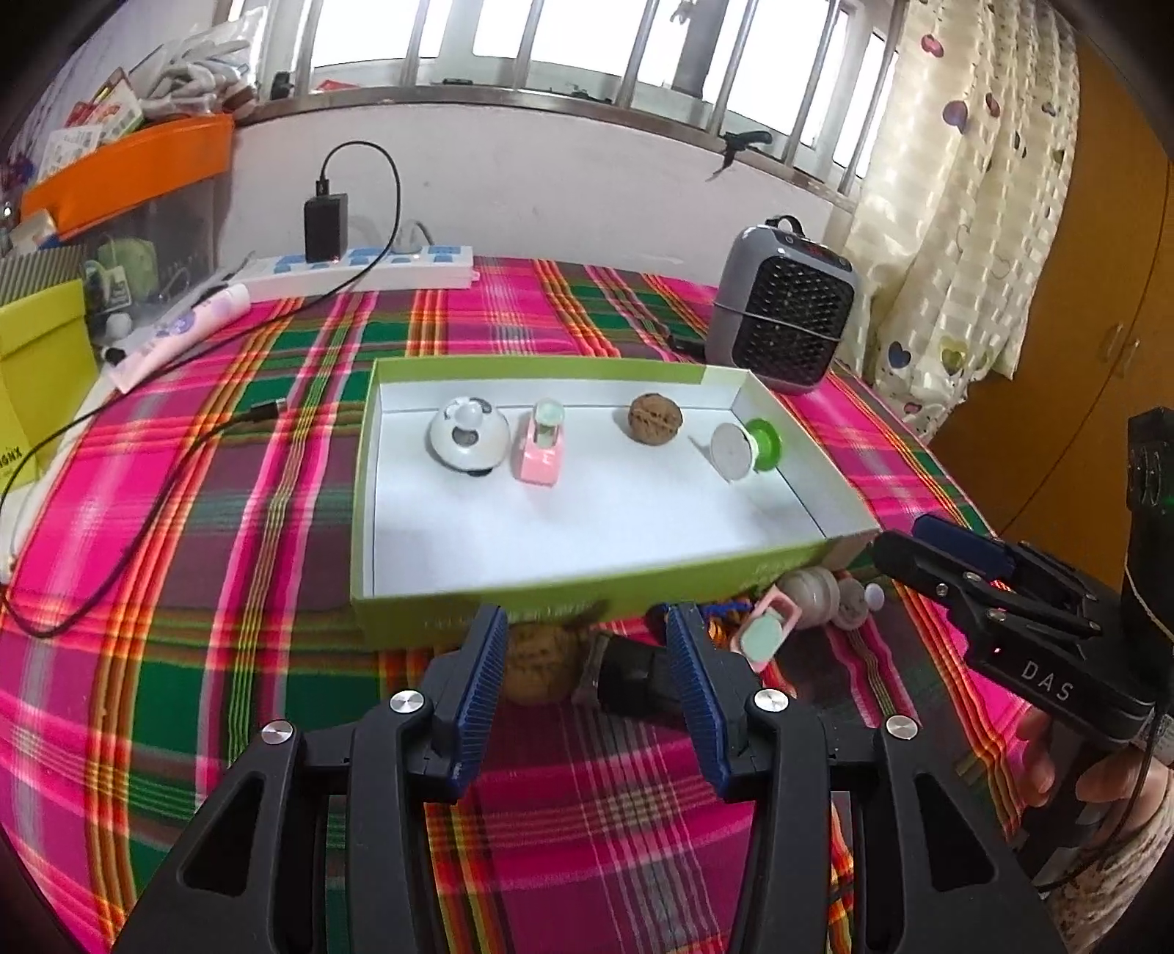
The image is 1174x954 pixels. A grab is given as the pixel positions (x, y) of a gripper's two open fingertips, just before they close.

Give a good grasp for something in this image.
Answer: [[613, 423], [684, 446]]

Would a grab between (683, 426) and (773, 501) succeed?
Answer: Yes

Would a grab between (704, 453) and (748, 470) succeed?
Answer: No

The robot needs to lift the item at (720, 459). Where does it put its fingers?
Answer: [[710, 430], [748, 498]]

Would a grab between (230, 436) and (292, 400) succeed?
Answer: No

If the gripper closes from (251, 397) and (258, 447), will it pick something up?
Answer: Yes

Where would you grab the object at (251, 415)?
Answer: [[259, 397], [263, 441]]

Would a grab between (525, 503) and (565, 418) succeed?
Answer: Yes

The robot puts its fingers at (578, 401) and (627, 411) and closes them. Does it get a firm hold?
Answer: No

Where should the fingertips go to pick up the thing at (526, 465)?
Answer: [[513, 445], [570, 456]]

